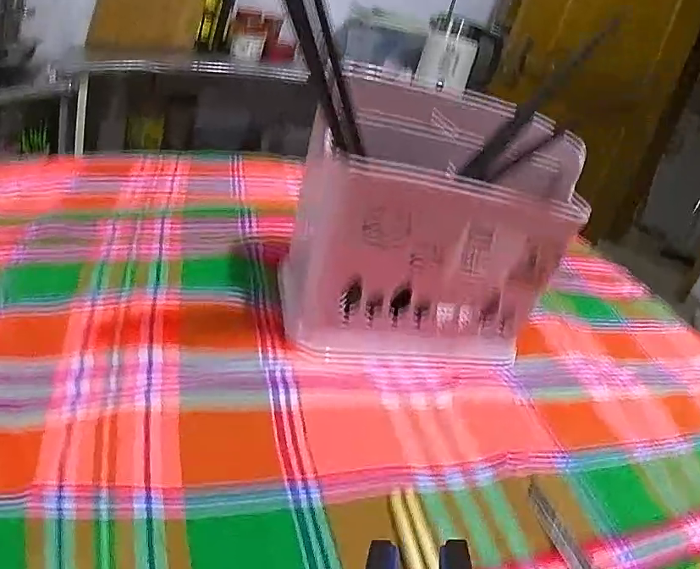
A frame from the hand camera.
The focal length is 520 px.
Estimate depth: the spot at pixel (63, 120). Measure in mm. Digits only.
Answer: 1022
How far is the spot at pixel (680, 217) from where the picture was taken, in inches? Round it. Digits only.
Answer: 136
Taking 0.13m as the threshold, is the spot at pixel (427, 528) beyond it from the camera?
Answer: Yes.
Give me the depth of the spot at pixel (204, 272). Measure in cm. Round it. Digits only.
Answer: 32
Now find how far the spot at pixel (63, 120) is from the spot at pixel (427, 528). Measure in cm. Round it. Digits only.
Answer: 119
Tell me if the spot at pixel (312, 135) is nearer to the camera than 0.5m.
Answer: Yes.
